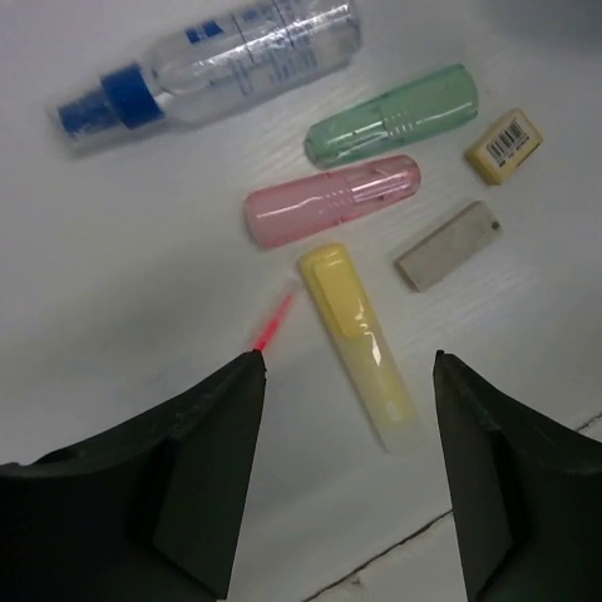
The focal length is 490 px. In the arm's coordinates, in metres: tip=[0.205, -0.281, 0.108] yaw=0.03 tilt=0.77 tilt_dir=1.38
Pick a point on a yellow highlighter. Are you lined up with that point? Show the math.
Yellow highlighter: at (355, 339)
Where the gripper would land if lowered straight down: (312, 314)
Error right in the picture: about 0.021 m
Error up in the picture: about -0.013 m
Picture right, in the arm's axes = (cos(yaw), sin(yaw)) = (cos(0.03), sin(0.03)) = (1.000, 0.030)
Picture up, in the arm's axes = (-sin(yaw), cos(yaw)) = (-0.030, 1.000)
Move = error right * picture right + error up * picture up = 0.021 * (1.000, 0.030) + (-0.013) * (-0.030, 1.000) = (0.021, -0.012) m
New position = tip + move = (0.205, -0.281) + (0.021, -0.012) = (0.226, -0.293) m
Distance to move = sqrt(0.021^2 + (-0.012)^2) = 0.024 m
Lined up (within 0.02 m)? 0.024 >= 0.02, so no
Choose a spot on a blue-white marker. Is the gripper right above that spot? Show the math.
Blue-white marker: at (215, 63)
Where the gripper would land if lowered straight down: (312, 314)
Error right in the picture: about -0.040 m
Error up in the picture: about 0.108 m
Picture right, in the arm's axes = (cos(yaw), sin(yaw)) = (cos(0.03), sin(0.03)) = (1.000, 0.030)
Picture up, in the arm's axes = (-sin(yaw), cos(yaw)) = (-0.030, 1.000)
Move = error right * picture right + error up * picture up = -0.040 * (1.000, 0.030) + 0.108 * (-0.030, 1.000) = (-0.043, 0.107) m
New position = tip + move = (0.205, -0.281) + (-0.043, 0.107) = (0.162, -0.174) m
Distance to move = sqrt((-0.043)^2 + 0.107^2) = 0.115 m
Lined up (within 0.02 m)? 0.115 >= 0.02, so no
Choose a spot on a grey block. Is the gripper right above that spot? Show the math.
Grey block: at (449, 246)
Where the gripper would land if lowered straight down: (312, 314)
Error right in the picture: about 0.068 m
Error up in the picture: about 0.034 m
Picture right, in the arm's axes = (cos(yaw), sin(yaw)) = (cos(0.03), sin(0.03)) = (1.000, 0.030)
Picture up, in the arm's axes = (-sin(yaw), cos(yaw)) = (-0.030, 1.000)
Move = error right * picture right + error up * picture up = 0.068 * (1.000, 0.030) + 0.034 * (-0.030, 1.000) = (0.067, 0.036) m
New position = tip + move = (0.205, -0.281) + (0.067, 0.036) = (0.272, -0.245) m
Distance to move = sqrt(0.067^2 + 0.036^2) = 0.076 m
Lined up (within 0.02 m)? 0.076 >= 0.02, so no
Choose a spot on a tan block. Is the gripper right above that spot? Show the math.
Tan block: at (506, 144)
Where the gripper would land if lowered straight down: (312, 314)
Error right in the picture: about 0.096 m
Error up in the picture: about 0.083 m
Picture right, in the arm's axes = (cos(yaw), sin(yaw)) = (cos(0.03), sin(0.03)) = (1.000, 0.030)
Picture up, in the arm's axes = (-sin(yaw), cos(yaw)) = (-0.030, 1.000)
Move = error right * picture right + error up * picture up = 0.096 * (1.000, 0.030) + 0.083 * (-0.030, 1.000) = (0.094, 0.086) m
New position = tip + move = (0.205, -0.281) + (0.094, 0.086) = (0.299, -0.195) m
Distance to move = sqrt(0.094^2 + 0.086^2) = 0.127 m
Lined up (within 0.02 m)? 0.127 >= 0.02, so no
